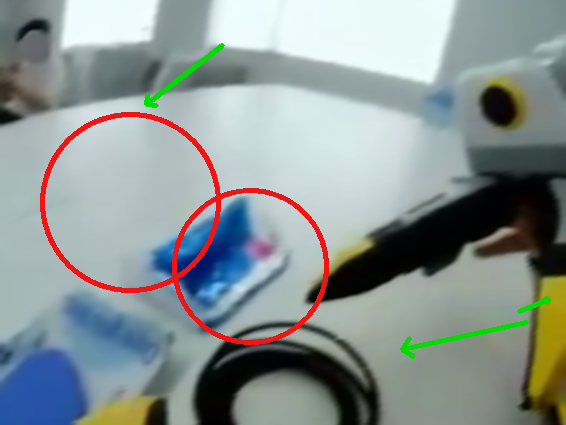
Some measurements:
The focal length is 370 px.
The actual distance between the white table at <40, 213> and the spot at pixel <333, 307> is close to 362 millimetres.
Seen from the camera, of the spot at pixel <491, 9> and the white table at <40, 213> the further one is the spot at pixel <491, 9>.
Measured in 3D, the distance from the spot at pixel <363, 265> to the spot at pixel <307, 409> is 96 millimetres.
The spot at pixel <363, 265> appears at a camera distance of 196 millimetres.
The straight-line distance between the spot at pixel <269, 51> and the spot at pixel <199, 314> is 2505 millimetres.
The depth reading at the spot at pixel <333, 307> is 298 millimetres.
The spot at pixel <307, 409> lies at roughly 202 millimetres from the camera.
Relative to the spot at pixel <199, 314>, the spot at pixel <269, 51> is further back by 2192 millimetres.
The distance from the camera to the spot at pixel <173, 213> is 421 millimetres.
